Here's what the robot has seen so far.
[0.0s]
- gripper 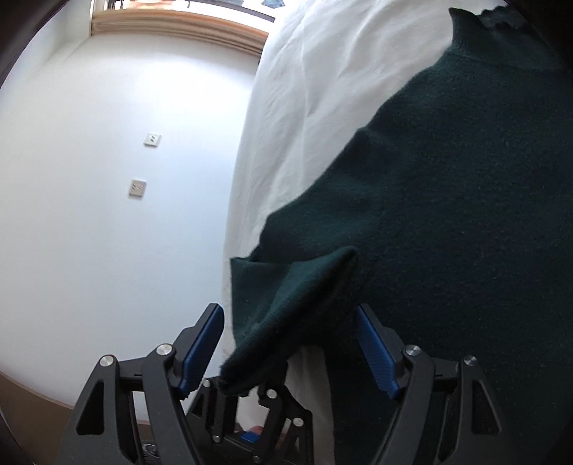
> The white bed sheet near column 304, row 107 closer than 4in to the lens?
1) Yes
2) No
2
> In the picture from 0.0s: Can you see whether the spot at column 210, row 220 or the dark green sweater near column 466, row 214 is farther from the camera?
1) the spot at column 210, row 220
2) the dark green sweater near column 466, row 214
1
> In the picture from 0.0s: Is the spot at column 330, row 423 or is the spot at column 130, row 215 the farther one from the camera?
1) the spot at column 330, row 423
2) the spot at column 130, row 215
2
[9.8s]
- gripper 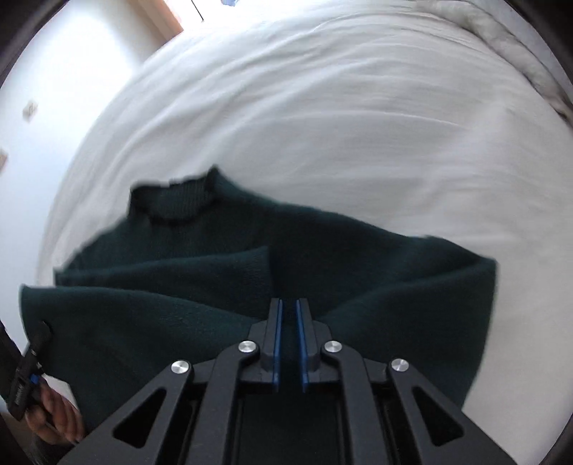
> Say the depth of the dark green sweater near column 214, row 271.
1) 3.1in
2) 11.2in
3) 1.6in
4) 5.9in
4
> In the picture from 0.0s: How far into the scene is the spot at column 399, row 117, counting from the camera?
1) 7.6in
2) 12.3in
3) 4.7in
3
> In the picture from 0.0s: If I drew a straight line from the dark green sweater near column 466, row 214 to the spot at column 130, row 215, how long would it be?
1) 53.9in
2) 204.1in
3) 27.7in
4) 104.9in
1
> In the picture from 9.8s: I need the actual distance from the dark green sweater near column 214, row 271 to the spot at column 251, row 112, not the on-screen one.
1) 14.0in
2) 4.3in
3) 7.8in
3
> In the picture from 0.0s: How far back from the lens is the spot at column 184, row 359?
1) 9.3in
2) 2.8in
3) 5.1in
2
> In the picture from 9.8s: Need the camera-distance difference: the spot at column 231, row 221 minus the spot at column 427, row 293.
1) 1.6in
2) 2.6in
1
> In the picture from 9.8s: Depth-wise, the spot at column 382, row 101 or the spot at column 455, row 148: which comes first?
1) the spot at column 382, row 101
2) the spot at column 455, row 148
2
